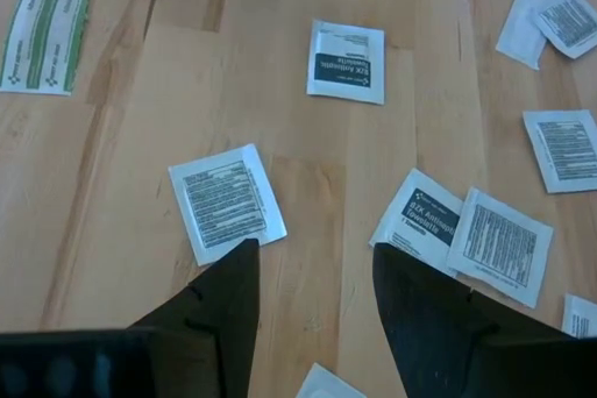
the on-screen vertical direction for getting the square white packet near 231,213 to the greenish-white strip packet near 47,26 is up
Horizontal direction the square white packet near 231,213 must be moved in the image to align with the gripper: right.
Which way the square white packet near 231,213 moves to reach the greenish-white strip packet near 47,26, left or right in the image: left.
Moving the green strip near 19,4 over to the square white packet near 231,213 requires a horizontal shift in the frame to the right.
